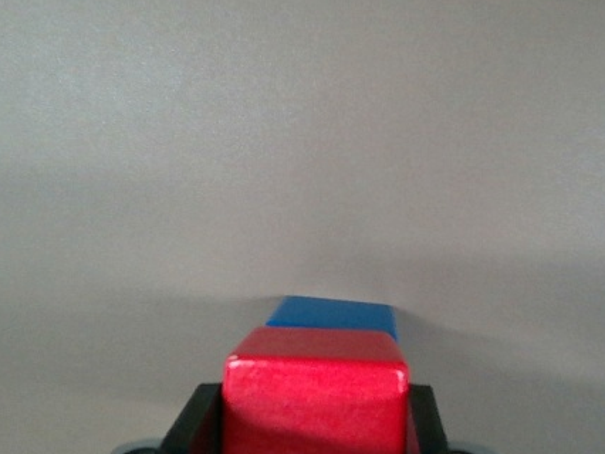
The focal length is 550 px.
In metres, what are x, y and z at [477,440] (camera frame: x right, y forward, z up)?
(0.078, 0.239, -0.095)

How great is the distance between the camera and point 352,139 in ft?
0.775

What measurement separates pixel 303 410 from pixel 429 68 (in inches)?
6.02

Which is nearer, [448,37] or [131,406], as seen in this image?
[448,37]

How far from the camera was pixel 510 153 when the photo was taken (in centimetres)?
22.8

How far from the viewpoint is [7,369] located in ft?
0.863

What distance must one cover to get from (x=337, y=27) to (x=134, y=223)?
0.405 feet

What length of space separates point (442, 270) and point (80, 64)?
7.19 inches

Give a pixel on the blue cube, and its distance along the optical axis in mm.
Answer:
(340, 312), 229 mm

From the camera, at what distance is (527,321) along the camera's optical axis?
0.761ft

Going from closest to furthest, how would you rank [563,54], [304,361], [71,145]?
1. [304,361]
2. [563,54]
3. [71,145]

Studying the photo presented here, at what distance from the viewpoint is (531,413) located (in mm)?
235

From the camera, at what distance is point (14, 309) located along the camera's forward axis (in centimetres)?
26.1

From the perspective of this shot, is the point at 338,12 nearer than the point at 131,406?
Yes

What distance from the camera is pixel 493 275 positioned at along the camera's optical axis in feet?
0.763

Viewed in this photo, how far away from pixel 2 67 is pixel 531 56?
0.761 ft

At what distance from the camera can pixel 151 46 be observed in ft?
0.802

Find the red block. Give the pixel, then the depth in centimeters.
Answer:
(313, 449), 14.7 centimeters

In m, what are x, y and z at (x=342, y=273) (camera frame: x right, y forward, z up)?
(0.018, 0.241, -0.020)
